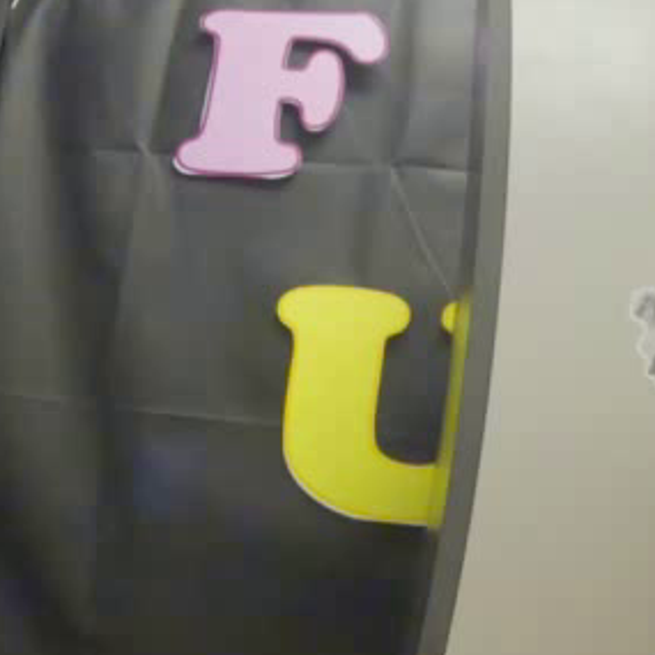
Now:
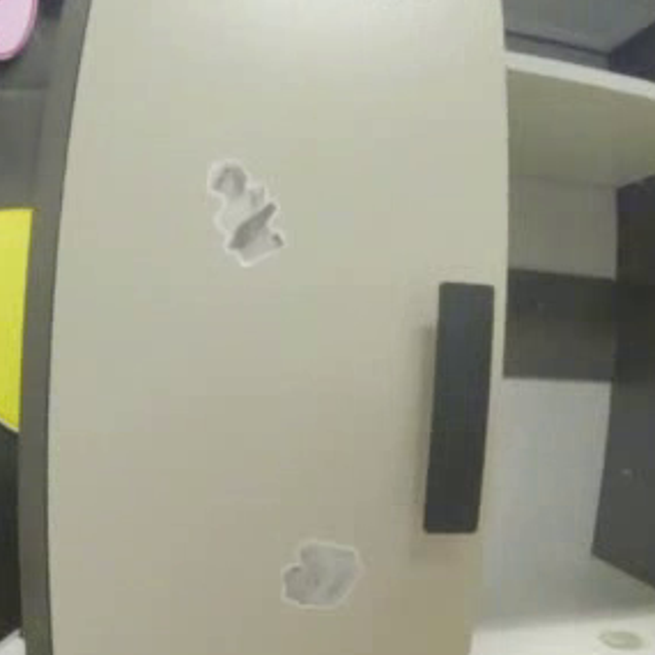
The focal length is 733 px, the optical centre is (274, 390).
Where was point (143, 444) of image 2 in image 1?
[556, 548]
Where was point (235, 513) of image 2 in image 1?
[624, 613]
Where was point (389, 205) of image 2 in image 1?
out of view
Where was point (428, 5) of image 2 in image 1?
out of view
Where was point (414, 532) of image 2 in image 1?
out of view
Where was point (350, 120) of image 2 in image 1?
out of view
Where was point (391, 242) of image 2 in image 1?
out of view
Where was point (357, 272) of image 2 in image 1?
out of view
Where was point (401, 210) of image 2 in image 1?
out of view
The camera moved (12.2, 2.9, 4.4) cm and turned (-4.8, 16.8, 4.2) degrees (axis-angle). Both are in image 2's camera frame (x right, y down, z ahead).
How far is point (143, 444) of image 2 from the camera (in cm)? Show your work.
In image 1: (556, 548)
Lens distortion: too large to triangulate
Depth by eye ≈ 40.5 cm
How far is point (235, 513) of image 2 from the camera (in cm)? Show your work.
In image 1: (624, 613)
Lens distortion: too large to triangulate
Depth by eye ≈ 41.3 cm
